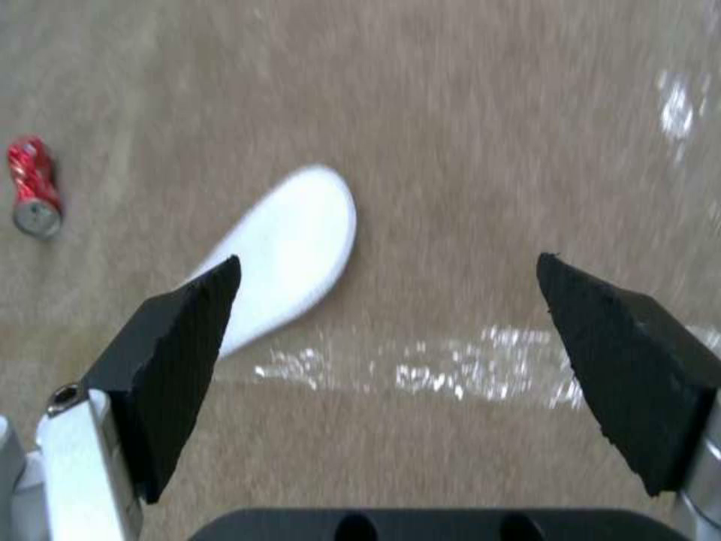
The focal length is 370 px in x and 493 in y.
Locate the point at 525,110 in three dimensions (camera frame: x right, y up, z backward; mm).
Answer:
(145, 108, -322)

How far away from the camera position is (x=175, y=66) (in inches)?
21.68

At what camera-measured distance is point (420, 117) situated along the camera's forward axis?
36.1 centimetres

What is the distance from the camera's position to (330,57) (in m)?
0.429

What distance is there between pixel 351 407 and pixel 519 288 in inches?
6.19

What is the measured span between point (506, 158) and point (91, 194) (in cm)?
59.4

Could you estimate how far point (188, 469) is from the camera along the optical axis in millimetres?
367

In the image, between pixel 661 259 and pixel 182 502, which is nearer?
pixel 661 259

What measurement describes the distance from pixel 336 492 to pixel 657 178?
30.8 cm

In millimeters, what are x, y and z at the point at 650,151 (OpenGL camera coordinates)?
(219, 70, -276)

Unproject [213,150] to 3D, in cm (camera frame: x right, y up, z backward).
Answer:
(-18.9, 11.9, -47.0)

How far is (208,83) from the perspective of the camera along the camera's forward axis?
1.665ft

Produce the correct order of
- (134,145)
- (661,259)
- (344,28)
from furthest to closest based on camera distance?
(134,145)
(344,28)
(661,259)

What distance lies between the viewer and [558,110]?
31.1cm

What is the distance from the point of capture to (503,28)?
13.78 inches

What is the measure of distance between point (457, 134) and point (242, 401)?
0.929 ft

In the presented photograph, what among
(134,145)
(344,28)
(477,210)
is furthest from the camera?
(134,145)

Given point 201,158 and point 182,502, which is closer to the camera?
point 182,502

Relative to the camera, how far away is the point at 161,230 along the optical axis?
1.552 feet

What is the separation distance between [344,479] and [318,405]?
5.3 cm

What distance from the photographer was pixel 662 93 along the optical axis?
283 millimetres

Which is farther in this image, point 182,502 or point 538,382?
point 182,502

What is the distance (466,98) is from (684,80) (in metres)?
0.163
